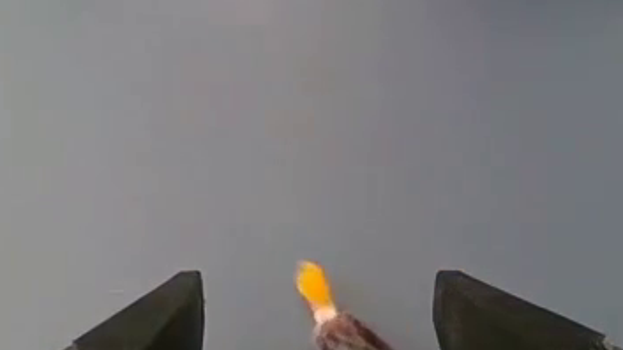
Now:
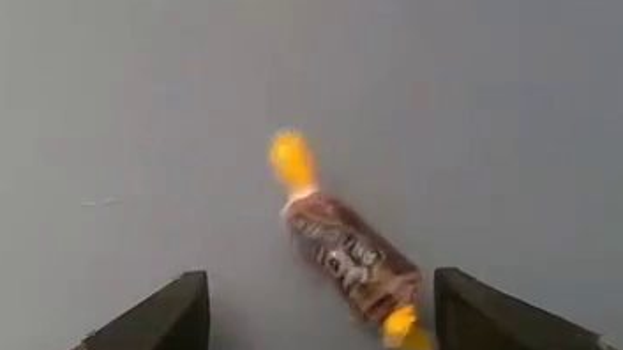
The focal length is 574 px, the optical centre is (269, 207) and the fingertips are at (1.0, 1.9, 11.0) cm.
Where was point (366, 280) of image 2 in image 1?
out of view
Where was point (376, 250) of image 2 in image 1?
out of view
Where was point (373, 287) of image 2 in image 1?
out of view
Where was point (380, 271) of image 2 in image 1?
out of view
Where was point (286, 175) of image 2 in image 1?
[311, 295]
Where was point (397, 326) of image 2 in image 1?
out of view
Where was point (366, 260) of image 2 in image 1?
out of view
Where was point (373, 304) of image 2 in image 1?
out of view
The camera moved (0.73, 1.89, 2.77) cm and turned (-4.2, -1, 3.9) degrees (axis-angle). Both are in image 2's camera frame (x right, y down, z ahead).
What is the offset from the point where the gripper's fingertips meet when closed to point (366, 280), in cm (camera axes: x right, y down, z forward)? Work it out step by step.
Match in image 1: out of view, so can't triangulate
Estimated depth ≈ 10.5 cm
Right of the camera = (x - centre x) * depth / focal length = (366 - 269) * 10.5 / 574 = 1.8 cm
Down from the camera = (y - centre y) * depth / focal length = (280 - 207) * 10.5 / 574 = 1.3 cm
From the fingertips = (right, down, depth) - fingertips = (1.8, 1.3, 10.5) - (1.0, 1.9, 11.0) = (0.8, -0.6, -0.5) cm
Between the fingers? yes
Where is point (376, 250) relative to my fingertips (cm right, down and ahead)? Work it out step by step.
Match in image 1: out of view, so can't triangulate
Estimated depth ≈ 10.9 cm
Right of the camera = (x - centre x) * depth / focal length = (376 - 269) * 10.9 / 574 = 2.0 cm
Down from the camera = (y - centre y) * depth / focal length = (250 - 207) * 10.9 / 574 = 0.8 cm
From the fingertips = (right, down, depth) - fingertips = (2.0, 0.8, 10.9) - (1.0, 1.9, 11.0) = (1.0, -1.1, -0.1) cm
Between the fingers? maybe
